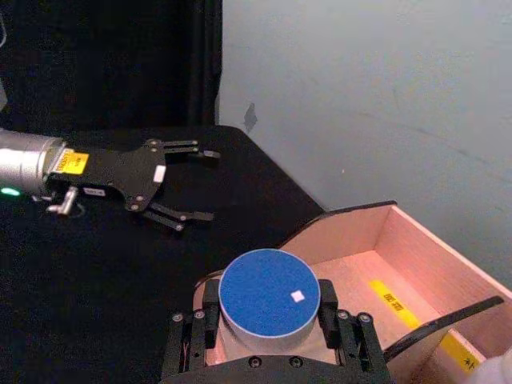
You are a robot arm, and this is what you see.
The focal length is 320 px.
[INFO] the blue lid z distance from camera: 14.5 centimeters
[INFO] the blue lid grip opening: 4.6 centimeters
